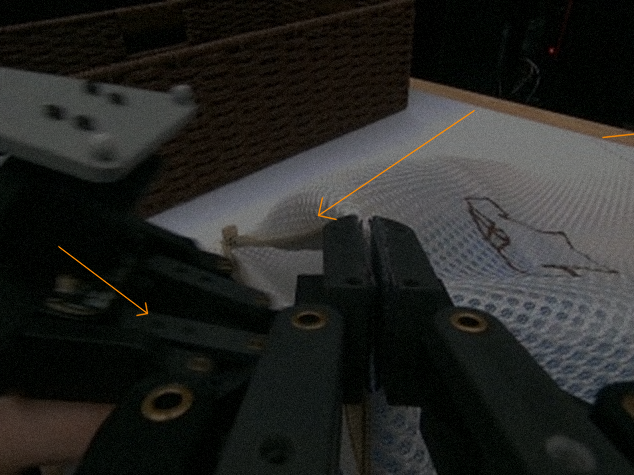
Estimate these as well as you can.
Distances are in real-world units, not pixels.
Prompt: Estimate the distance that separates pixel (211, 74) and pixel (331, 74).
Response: 12.7 cm

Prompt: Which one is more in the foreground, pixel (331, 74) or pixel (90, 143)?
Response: pixel (90, 143)

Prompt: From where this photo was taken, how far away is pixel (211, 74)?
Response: 34.0 cm

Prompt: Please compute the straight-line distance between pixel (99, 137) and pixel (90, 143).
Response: 0.3 cm

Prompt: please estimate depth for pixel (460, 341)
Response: 6.5 cm

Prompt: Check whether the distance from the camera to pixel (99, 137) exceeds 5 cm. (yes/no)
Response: yes

